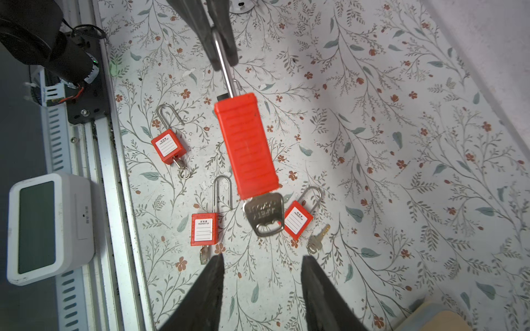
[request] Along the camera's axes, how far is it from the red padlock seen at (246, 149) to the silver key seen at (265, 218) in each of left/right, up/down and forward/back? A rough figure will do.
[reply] right 9 millimeters, down 35 millimeters, forward 15 millimeters
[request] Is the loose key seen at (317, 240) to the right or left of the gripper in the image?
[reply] right
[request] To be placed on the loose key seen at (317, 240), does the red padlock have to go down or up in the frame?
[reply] down
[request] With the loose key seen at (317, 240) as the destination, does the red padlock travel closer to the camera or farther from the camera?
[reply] farther
